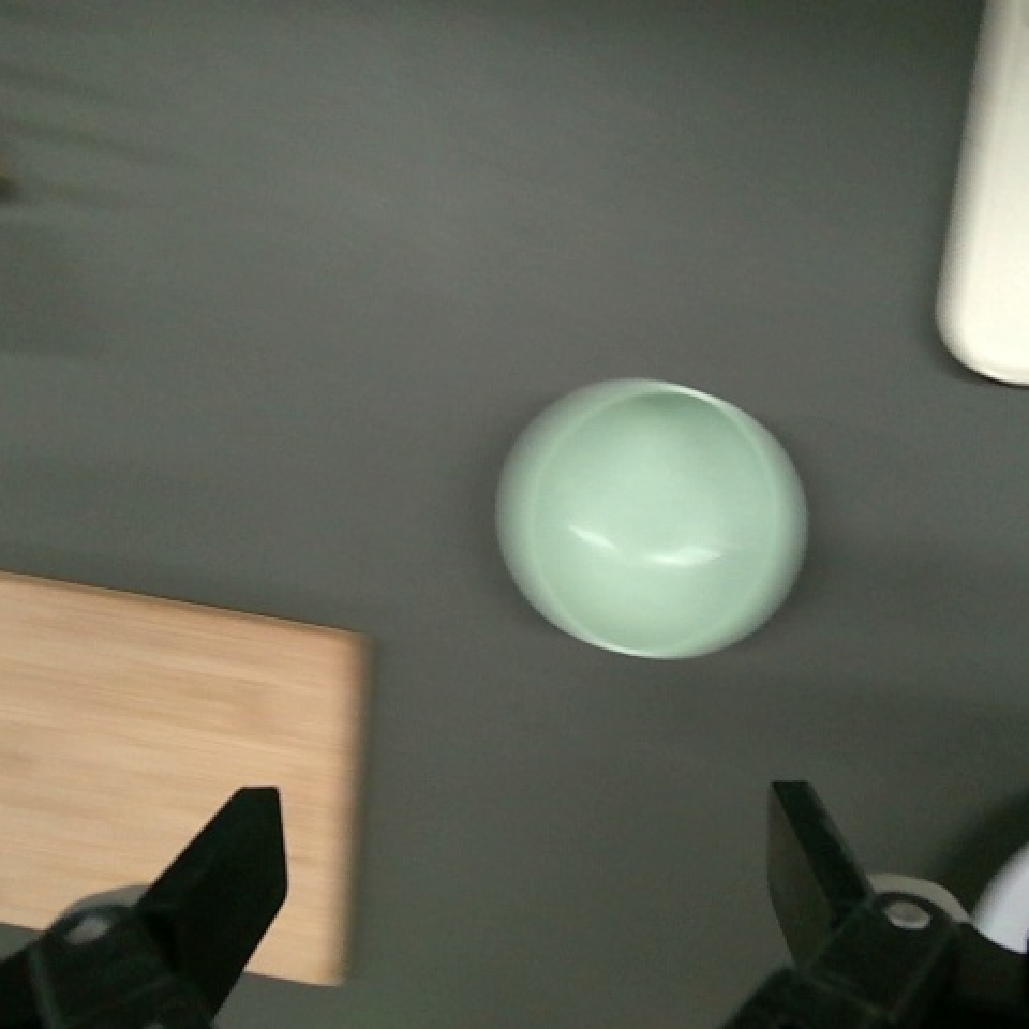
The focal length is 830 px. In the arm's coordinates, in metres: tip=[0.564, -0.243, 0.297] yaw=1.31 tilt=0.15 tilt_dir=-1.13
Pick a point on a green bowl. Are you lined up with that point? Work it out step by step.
Green bowl: at (652, 515)
Going straight down, the gripper lands at: (623, 541)
Gap right in the image: about 0.015 m
Gap up in the image: about 0.013 m
Image right, in the arm's axes = (cos(yaw), sin(yaw)) = (cos(1.31), sin(1.31)) = (0.258, 0.966)
Image up, in the arm's axes = (-sin(yaw), cos(yaw)) = (-0.966, 0.258)
Move = gap right * image right + gap up * image up = 0.015 * (0.258, 0.966) + 0.013 * (-0.966, 0.258) = (-0.009, 0.018) m
Goal = tip + move = (0.564, -0.243) + (-0.009, 0.018) = (0.555, -0.225) m
Distance to move = sqrt((-0.009)^2 + 0.018^2) = 0.02012 m
Lined up (within 0.02 m)? 0.02012 >= 0.02, so no
